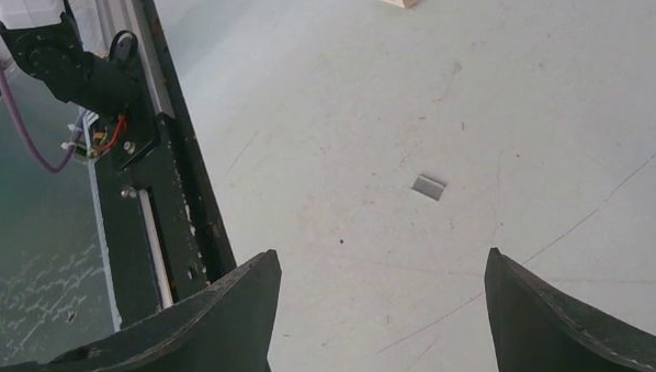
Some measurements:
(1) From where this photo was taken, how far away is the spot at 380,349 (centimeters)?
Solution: 35.0 centimeters
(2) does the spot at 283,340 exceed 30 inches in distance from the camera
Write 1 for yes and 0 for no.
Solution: 0
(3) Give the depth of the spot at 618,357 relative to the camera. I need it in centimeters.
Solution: 6.6 centimeters
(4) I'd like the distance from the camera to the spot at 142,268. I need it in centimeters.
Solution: 51.7 centimeters
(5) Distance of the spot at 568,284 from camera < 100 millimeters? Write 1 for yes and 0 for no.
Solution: 0
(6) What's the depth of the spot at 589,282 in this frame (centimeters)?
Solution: 28.7 centimeters
